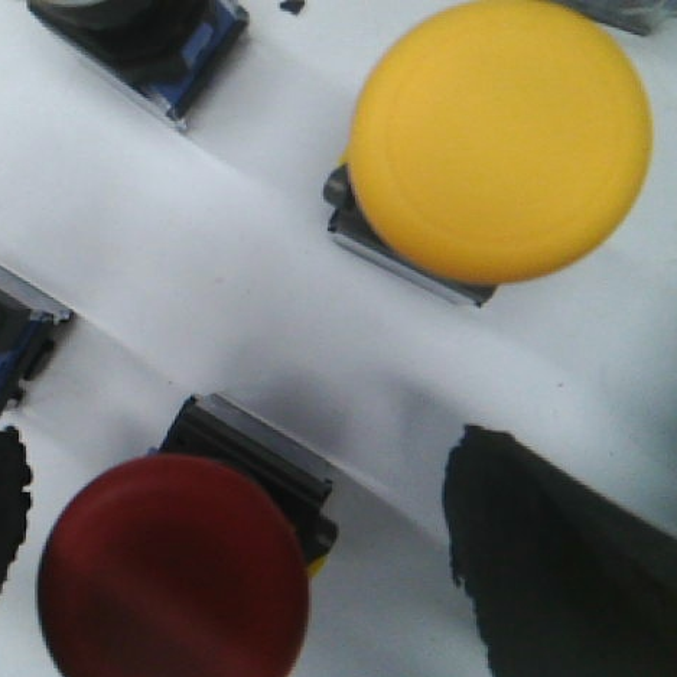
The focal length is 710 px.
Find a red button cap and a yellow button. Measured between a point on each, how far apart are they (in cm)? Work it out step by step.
Red button cap: pixel (175, 581), depth ≈ 10.6 cm
Yellow button: pixel (516, 140), depth ≈ 10.6 cm
Gap across the image ≈ 8.3 cm
Depth gap = 10.6 - 10.6 = 0.0 cm
Total distance = sqrt(gap across the image^2 + depth gap^2) = sqrt(8.3^2 + 0.0^2) = 8.3 cm
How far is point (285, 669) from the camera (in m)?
0.11
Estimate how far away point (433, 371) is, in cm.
17.5
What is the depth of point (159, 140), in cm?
18.2
